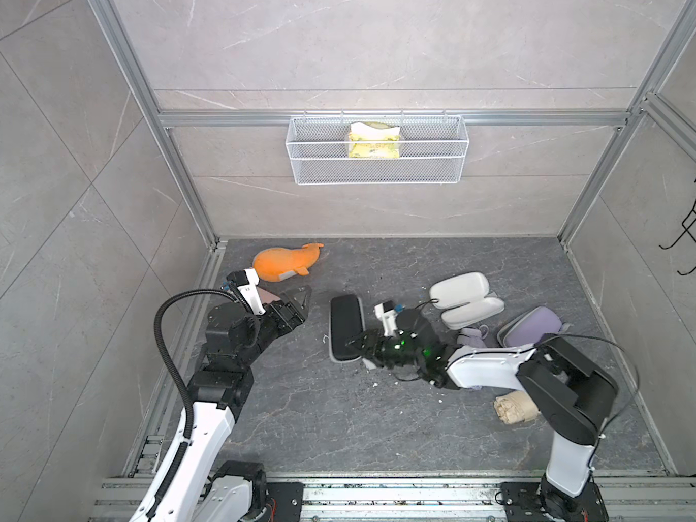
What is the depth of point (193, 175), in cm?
109.1
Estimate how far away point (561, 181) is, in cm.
109.8
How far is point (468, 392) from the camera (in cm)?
90.3
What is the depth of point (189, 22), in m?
0.786
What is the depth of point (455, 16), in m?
0.774
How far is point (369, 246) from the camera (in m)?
1.217
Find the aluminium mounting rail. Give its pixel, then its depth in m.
(628, 503), 0.767 m
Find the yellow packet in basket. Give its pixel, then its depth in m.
(367, 139), 0.888 m
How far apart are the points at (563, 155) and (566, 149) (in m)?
0.024
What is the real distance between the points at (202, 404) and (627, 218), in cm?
108.6
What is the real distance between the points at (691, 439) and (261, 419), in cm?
93.7
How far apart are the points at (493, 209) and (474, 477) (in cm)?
76.6
